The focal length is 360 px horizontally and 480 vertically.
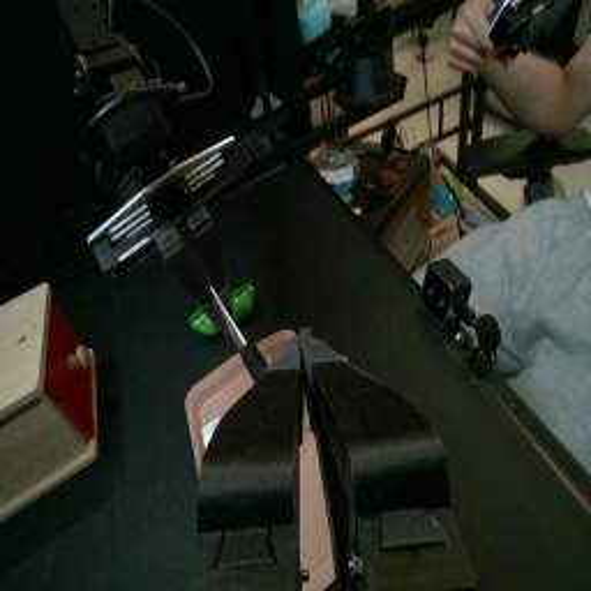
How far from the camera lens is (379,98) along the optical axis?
0.79m

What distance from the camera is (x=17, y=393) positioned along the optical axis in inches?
14.27

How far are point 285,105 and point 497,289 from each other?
626 millimetres

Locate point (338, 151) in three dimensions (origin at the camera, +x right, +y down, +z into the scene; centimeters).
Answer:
(12.4, -32.8, 107.8)

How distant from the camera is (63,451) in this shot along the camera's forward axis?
409mm

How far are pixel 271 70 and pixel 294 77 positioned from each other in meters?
0.06

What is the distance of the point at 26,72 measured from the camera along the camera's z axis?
666 mm

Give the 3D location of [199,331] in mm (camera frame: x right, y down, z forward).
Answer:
(-134, 35, 501)

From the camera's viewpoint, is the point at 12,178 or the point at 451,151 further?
the point at 451,151

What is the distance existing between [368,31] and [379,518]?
0.83 metres

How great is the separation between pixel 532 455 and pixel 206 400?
338 mm

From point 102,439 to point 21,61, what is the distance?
0.57 meters

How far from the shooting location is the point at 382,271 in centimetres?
49.6

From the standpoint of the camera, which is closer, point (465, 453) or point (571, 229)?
point (465, 453)

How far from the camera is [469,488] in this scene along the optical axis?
1.036ft

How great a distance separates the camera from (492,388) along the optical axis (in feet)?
1.19

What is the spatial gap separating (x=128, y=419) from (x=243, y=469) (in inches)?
17.37

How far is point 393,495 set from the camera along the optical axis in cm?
7.2

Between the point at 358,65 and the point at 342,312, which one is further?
the point at 358,65

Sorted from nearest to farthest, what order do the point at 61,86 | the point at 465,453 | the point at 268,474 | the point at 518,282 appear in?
the point at 268,474
the point at 465,453
the point at 518,282
the point at 61,86

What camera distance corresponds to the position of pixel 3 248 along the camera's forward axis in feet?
2.44

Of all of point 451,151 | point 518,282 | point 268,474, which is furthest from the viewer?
point 451,151

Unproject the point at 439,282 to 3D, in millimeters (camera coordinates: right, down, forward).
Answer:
(159, -13, 400)
